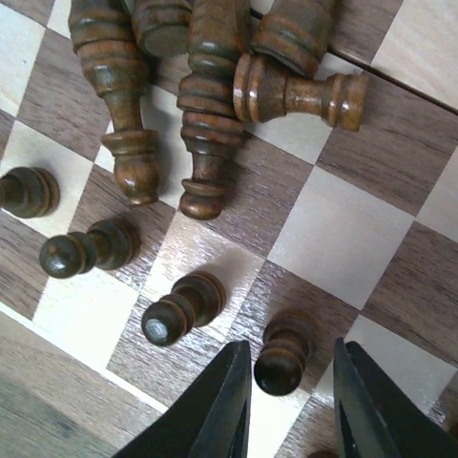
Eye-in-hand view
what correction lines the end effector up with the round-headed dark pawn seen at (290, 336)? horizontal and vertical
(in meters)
0.000 m left / 0.003 m up
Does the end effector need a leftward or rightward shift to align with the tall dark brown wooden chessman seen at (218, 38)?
Left
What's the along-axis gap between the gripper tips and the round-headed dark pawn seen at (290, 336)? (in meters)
Approximately 0.006 m
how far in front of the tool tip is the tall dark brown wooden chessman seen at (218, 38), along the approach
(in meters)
Approximately 0.026 m
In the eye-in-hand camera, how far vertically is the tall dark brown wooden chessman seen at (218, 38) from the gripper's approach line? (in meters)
0.075 m up
